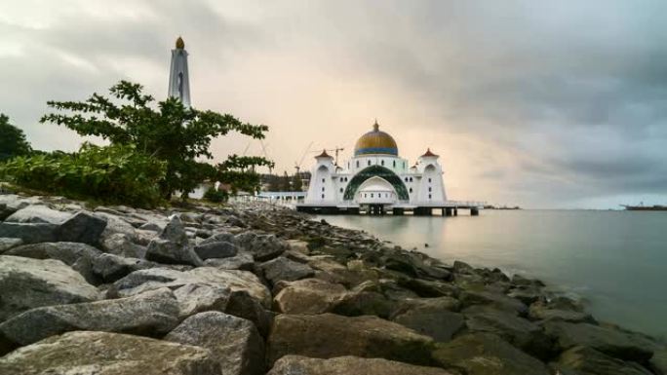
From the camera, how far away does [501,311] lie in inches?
197

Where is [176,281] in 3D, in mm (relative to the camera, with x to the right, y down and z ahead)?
(-1270, 763, 3311)

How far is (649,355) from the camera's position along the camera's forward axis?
4160mm

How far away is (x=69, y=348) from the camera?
5.94ft

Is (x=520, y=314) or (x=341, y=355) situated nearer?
(x=341, y=355)

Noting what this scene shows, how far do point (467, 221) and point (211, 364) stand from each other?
60476 mm

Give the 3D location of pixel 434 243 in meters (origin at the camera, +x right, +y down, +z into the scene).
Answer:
(5.87, 3.23, 23.86)

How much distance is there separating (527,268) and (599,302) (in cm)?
564

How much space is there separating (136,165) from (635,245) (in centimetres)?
2838

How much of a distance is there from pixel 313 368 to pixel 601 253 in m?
22.4

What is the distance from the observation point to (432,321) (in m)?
3.92

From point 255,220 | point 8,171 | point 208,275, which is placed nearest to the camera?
point 208,275

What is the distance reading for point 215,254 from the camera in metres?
5.07

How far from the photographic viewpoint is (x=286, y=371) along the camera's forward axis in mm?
2256

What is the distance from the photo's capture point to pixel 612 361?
363cm

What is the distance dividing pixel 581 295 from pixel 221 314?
33.4ft

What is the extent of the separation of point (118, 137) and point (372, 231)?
22920mm

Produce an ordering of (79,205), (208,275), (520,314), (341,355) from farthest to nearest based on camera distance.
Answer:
(79,205)
(520,314)
(208,275)
(341,355)

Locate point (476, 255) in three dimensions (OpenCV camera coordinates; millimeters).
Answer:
(6337, 3028, 18203)

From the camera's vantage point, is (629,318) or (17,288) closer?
(17,288)

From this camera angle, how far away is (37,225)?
399 cm

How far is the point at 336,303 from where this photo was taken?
3854 millimetres

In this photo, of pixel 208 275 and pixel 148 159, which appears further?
pixel 148 159
